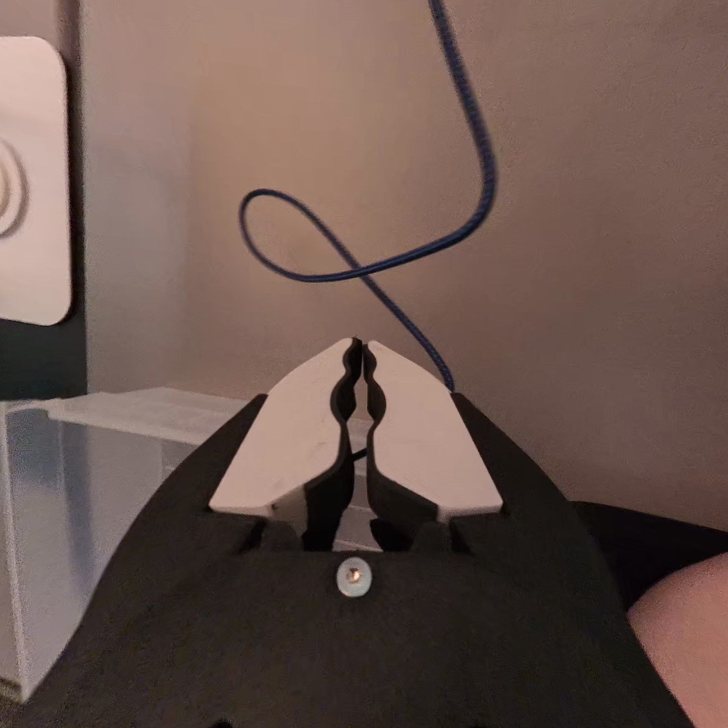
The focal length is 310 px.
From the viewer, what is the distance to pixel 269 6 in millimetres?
211

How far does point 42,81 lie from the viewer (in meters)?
0.245

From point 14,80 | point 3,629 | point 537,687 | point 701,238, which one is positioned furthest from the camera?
point 3,629

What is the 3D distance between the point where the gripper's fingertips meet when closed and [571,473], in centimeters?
19.0

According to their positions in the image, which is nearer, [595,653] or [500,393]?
[595,653]

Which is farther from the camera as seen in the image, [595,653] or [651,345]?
[651,345]

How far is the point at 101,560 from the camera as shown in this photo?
313 millimetres

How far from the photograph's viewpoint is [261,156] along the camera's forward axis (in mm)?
227

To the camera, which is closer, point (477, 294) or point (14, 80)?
point (477, 294)

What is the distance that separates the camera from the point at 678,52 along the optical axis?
0.176 metres

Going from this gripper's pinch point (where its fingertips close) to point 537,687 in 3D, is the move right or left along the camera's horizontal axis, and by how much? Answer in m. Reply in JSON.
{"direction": "right", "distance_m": 0.023}

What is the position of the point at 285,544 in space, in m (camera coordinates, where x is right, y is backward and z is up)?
(-0.015, -0.057, -0.034)

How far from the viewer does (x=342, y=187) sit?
8.67 inches

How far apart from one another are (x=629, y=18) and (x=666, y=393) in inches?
8.93

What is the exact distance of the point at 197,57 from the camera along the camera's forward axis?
0.737ft

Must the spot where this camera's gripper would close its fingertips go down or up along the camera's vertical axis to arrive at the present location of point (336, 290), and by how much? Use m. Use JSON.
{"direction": "up", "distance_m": 0.047}

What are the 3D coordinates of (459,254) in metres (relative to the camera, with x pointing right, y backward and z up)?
(0.067, -0.213, 0.076)

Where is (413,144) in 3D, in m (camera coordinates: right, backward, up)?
(0.033, -0.208, 0.150)

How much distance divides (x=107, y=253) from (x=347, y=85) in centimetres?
23.5

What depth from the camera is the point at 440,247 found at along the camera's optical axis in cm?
21.1

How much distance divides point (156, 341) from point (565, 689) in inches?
12.28

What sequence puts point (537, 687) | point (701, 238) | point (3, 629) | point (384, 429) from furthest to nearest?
point (3, 629), point (701, 238), point (384, 429), point (537, 687)

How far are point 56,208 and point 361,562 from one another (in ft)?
1.219

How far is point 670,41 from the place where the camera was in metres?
0.176

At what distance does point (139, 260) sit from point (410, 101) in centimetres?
24.3

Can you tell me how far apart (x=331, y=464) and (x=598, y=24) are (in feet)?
0.950

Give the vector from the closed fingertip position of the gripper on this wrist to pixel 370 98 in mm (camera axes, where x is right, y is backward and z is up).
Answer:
(5, -65, 173)
